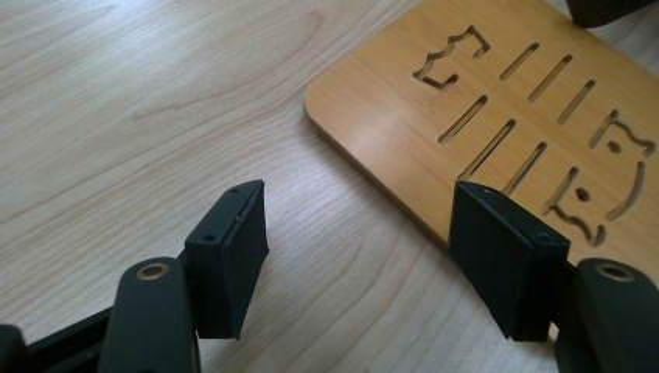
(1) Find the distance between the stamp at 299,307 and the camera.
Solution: The camera can't see the stamp from here.
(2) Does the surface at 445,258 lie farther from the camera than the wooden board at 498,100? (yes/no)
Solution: no
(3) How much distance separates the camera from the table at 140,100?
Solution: It's about 13.5 centimetres away.
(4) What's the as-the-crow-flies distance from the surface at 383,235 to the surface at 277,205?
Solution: approx 4.0 centimetres
